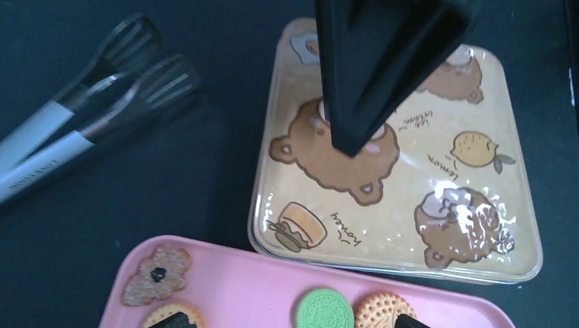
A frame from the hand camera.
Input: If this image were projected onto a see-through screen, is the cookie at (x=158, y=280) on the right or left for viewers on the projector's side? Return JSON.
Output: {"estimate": "left"}
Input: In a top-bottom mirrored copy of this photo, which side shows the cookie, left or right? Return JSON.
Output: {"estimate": "left"}
